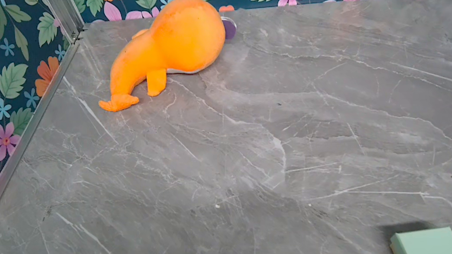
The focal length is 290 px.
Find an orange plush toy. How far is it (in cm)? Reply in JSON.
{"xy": [179, 46], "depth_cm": 43.4}
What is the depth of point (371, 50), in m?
0.47
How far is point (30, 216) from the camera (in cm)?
37.1
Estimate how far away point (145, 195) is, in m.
0.37
